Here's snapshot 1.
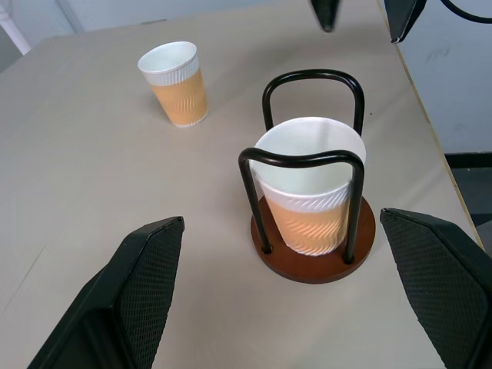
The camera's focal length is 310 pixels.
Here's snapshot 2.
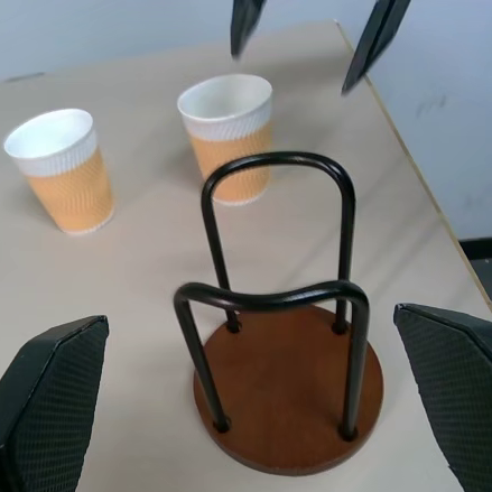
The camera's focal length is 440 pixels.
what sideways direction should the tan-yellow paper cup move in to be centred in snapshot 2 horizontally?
right
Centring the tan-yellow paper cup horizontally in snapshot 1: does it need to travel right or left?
right
